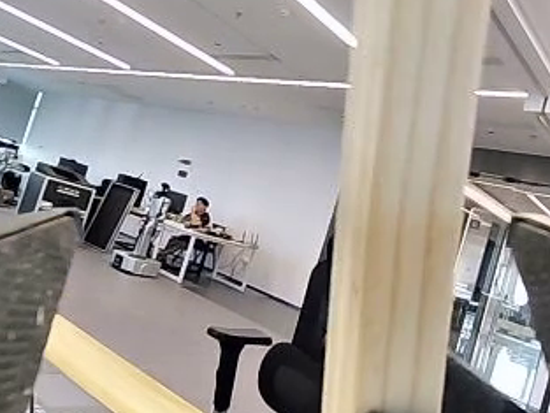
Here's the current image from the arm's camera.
- Find the distance between the pale leg at [413, 217] and the camera. I need it in centimetres.
- 9.1 cm.
- How far off is the point at [55, 387] from whoever took this picture? I need it in centimetres.
- 96.2 cm.
- Is distance camera to the point at [153, 384] smaller than 200 cm? True or false?
- True.
- What's the range from the camera to the point at [143, 382]? I need it in centimetres.
- 114.8 cm.
- Looking at this photo, what's the depth of the point at [443, 166]? I need it in centimetres.
- 8.7 cm.
- What's the spatial distance between the pale leg at [413, 217] and the point at [153, 384]? I need it in centimetres.
- 116.3 cm.
- The point at [50, 231] — depth? I need it in centimetres.
- 8.4 cm.
